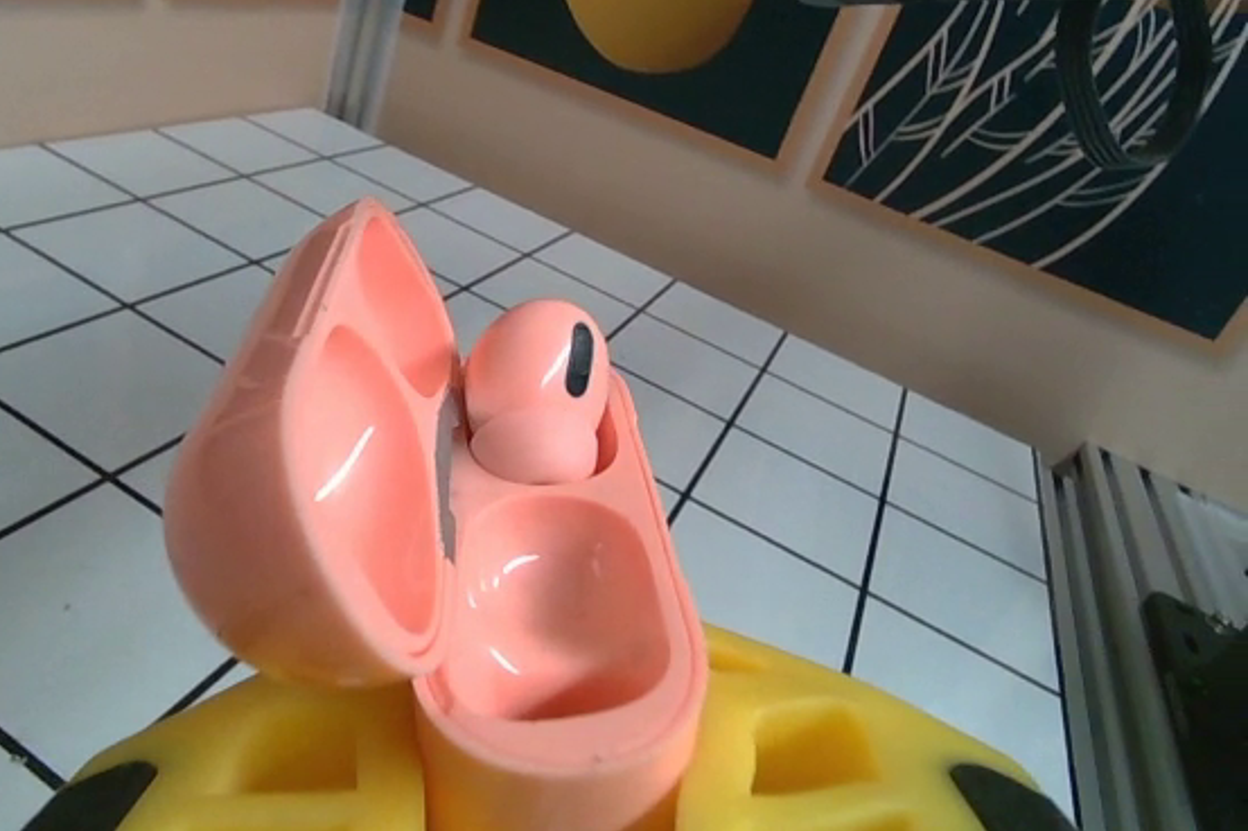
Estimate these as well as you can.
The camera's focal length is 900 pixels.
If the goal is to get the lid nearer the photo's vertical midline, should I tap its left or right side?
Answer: left
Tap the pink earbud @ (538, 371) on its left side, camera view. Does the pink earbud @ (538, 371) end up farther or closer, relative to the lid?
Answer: farther
